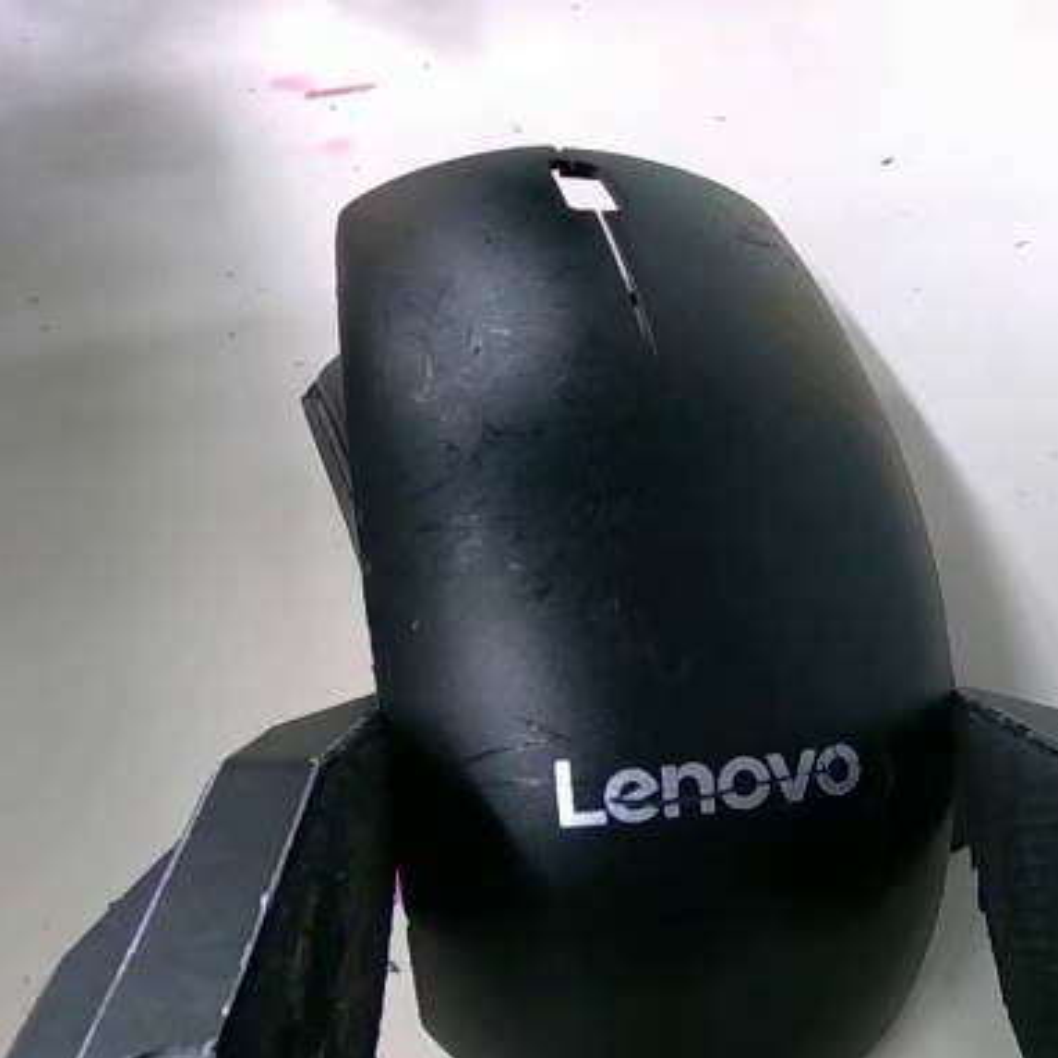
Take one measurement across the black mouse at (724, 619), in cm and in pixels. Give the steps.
Actual size ~ 6.0 cm
Endpoints: (376, 674), (937, 586)
Apparent size = sqrt((937 - 376)**2 + (674 - 586)**2) = 568 px
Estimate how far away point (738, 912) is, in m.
0.093
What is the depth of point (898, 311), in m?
0.191
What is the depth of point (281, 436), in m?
0.177
